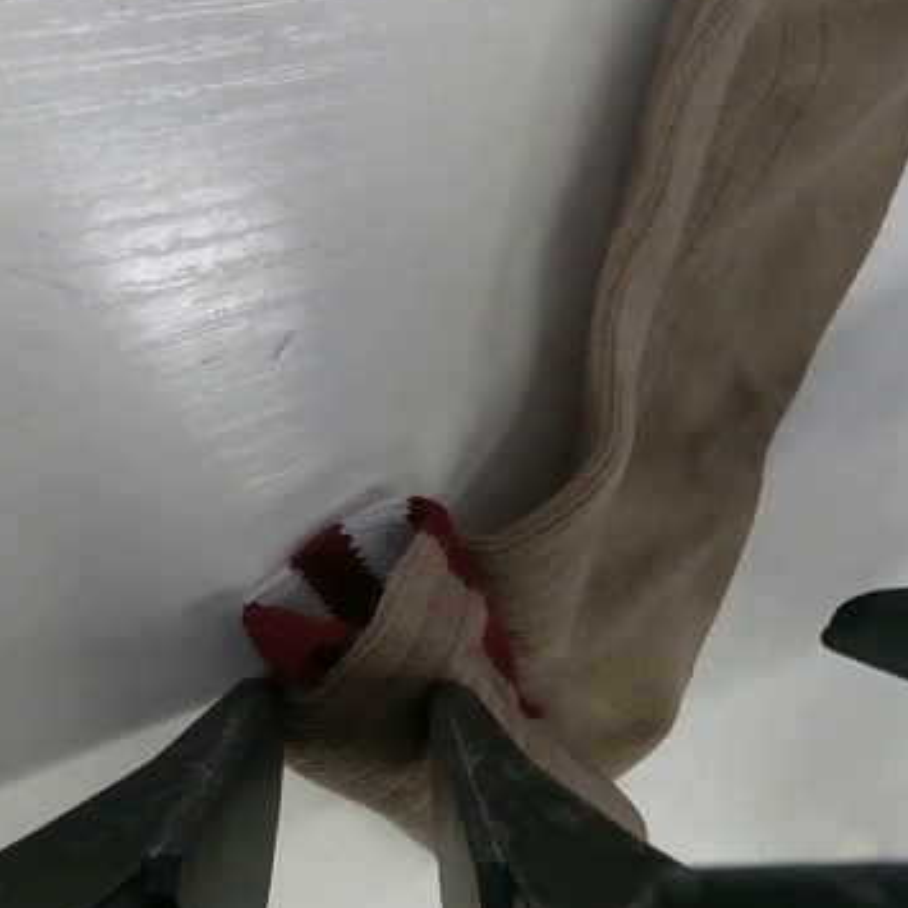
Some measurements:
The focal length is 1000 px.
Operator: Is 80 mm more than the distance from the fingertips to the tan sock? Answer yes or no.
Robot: No.
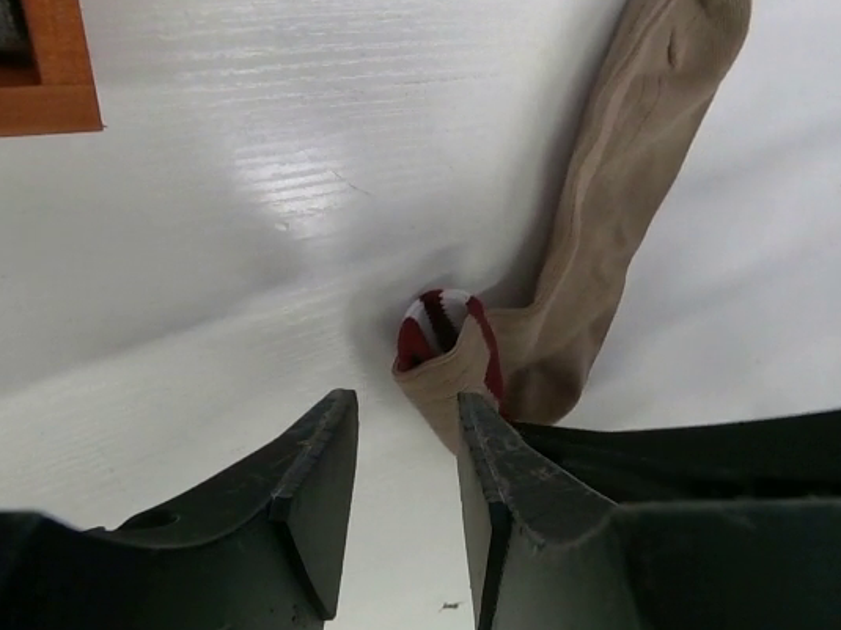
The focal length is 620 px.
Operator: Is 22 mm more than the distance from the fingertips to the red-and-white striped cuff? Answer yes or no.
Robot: No.
